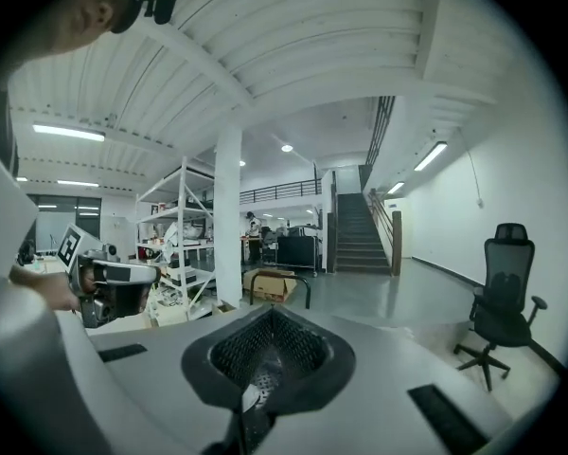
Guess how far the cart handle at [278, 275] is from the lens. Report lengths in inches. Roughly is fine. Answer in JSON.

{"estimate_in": 42}

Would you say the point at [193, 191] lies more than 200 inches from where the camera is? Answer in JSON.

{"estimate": false}

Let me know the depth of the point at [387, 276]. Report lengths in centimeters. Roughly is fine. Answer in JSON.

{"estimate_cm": 244}

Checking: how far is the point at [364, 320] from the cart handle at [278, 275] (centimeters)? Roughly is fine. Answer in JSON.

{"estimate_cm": 102}

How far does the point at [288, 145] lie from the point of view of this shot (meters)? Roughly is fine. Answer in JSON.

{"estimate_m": 6.28}

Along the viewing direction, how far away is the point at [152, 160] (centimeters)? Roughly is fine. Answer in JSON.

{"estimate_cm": 238}

